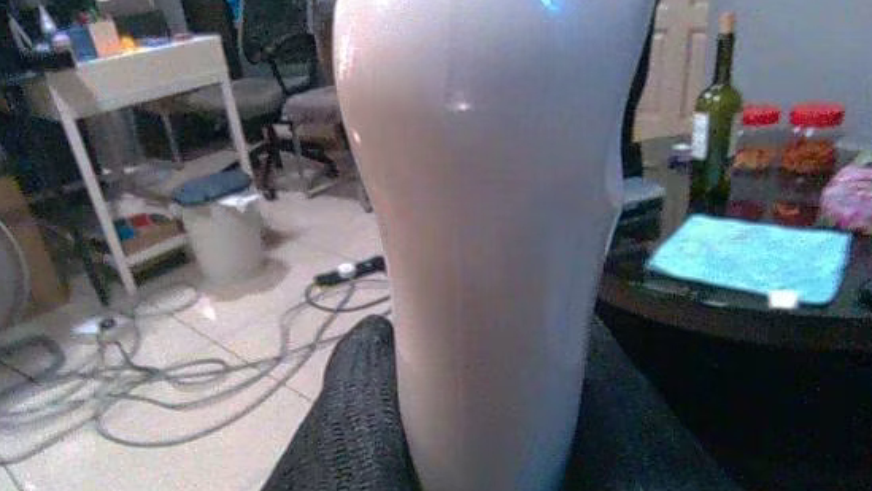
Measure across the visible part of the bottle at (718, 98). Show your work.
Real span ≈ 29.1 cm
Edges: (702, 208), (732, 14)
Apparent span = sqrt((732 - 702)^2 + (208 - 14)^2) = 196 px
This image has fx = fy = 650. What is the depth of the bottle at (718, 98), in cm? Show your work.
Depth = focal length * real span / apparent span = 650 * 29.1 / 196 = 96.5 cm
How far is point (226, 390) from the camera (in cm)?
143.4
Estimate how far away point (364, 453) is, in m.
0.062
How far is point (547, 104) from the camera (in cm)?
7.0
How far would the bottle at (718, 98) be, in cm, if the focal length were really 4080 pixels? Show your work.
Depth = focal length * real span / apparent span = 4080 * 29.1 / 196 = 605.8 cm
